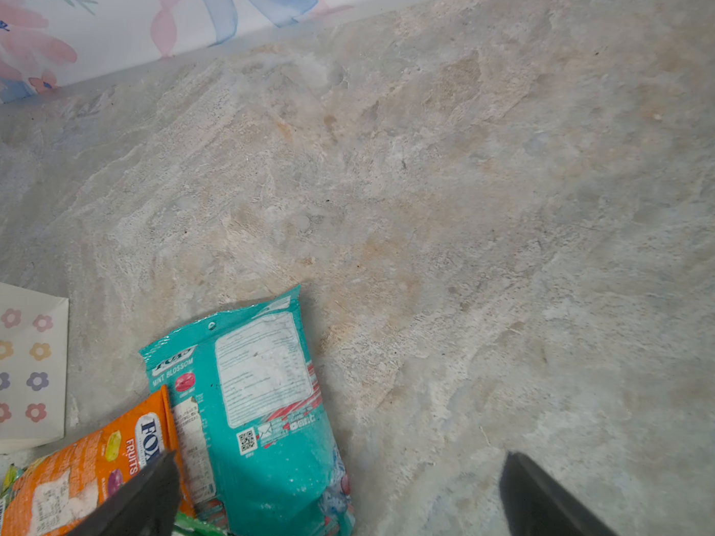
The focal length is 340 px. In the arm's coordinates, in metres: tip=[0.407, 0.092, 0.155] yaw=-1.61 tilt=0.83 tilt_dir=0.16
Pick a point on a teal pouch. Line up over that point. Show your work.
Teal pouch: at (267, 477)
Where the gripper would land: (393, 437)
Offset right in the image ≈ -0.074 m
Offset up in the image ≈ -0.021 m
Image right, in the arm's axes = (cos(yaw), sin(yaw)) = (cos(-1.61), sin(-1.61)) = (-0.039, -0.999)
Image up, in the arm's axes = (-sin(yaw), cos(yaw)) = (0.999, -0.039)
Move = offset right × image right + offset up × image up = -0.074 × (-0.039, -0.999) + (-0.021) × (0.999, -0.039) = (-0.018, 0.075) m
Target = tip + move = (0.407, 0.092) + (-0.018, 0.075) = (0.389, 0.167) m
Length of the move = √((-0.018)² + 0.075²) = 0.077 m
Lined up before the move (within 0.02 m)? 0.077 ≥ 0.02, so no
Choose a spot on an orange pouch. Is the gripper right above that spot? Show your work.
Orange pouch: at (52, 492)
Where the gripper would land: (393, 437)
Offset right in the image ≈ -0.220 m
Offset up in the image ≈ -0.034 m
Image right, in the arm's axes = (cos(yaw), sin(yaw)) = (cos(-1.61), sin(-1.61)) = (-0.039, -0.999)
Image up, in the arm's axes = (-sin(yaw), cos(yaw)) = (0.999, -0.039)
Move = offset right × image right + offset up × image up = -0.220 × (-0.039, -0.999) + (-0.034) × (0.999, -0.039) = (-0.025, 0.221) m
Target = tip + move = (0.407, 0.092) + (-0.025, 0.221) = (0.382, 0.313) m
Length of the move = √((-0.025)² + 0.221²) = 0.222 m
Lined up (within 0.02 m)? 0.222 ≥ 0.02, so no
